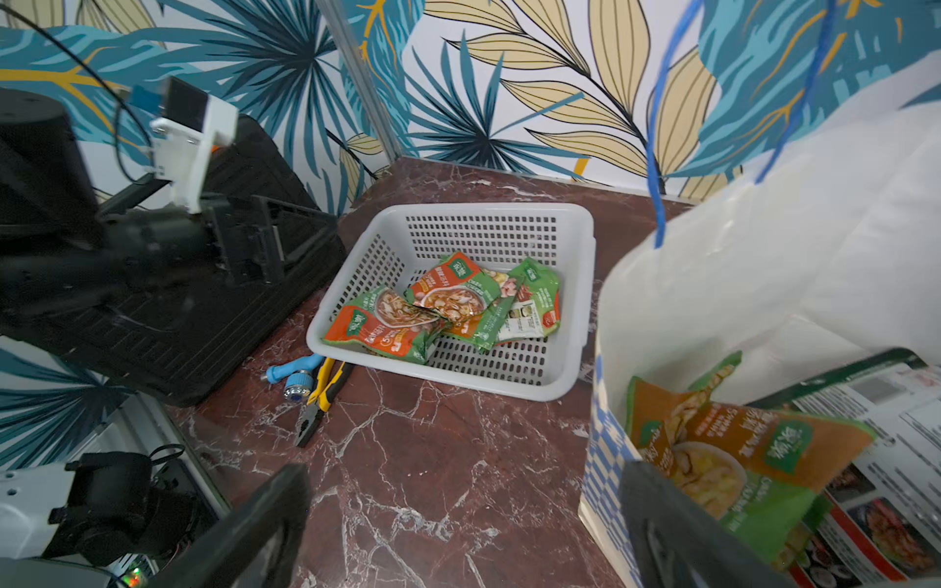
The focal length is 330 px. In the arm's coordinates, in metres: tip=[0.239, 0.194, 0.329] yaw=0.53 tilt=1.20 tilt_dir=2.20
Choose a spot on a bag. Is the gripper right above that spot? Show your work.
Bag: at (792, 272)
Going straight down, the gripper lands at: (540, 567)
Gap right in the picture: about 0.241 m
Gap up in the picture: about 0.167 m
Picture right, in the arm's axes = (cos(yaw), sin(yaw)) = (cos(0.53), sin(0.53)) = (0.863, 0.506)
Picture up, in the arm's axes = (-sin(yaw), cos(yaw)) = (-0.506, 0.863)
Move = gap right * picture right + gap up * picture up = 0.241 * (0.863, 0.506) + 0.167 * (-0.506, 0.863) = (0.123, 0.266) m
Goal = tip + move = (0.239, 0.194) + (0.123, 0.266) = (0.362, 0.460) m
Length of the move = sqrt(0.123^2 + 0.266^2) = 0.293 m
Lined up (within 0.02 m)? 0.293 >= 0.02, so no
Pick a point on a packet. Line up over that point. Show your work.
Packet: at (380, 323)
Going straight down, the gripper lands at: (540, 567)
Gap right in the picture: about -0.178 m
Gap up in the picture: about 0.244 m
Picture right, in the arm's axes = (cos(yaw), sin(yaw)) = (cos(0.53), sin(0.53)) = (0.863, 0.506)
Picture up, in the arm's axes = (-sin(yaw), cos(yaw)) = (-0.506, 0.863)
Move = gap right * picture right + gap up * picture up = -0.178 * (0.863, 0.506) + 0.244 * (-0.506, 0.863) = (-0.277, 0.121) m
Goal = tip + move = (0.239, 0.194) + (-0.277, 0.121) = (-0.038, 0.315) m
Length of the move = sqrt((-0.277)^2 + 0.121^2) = 0.302 m
Lined up already (within 0.02 m)? 0.302 >= 0.02, so no
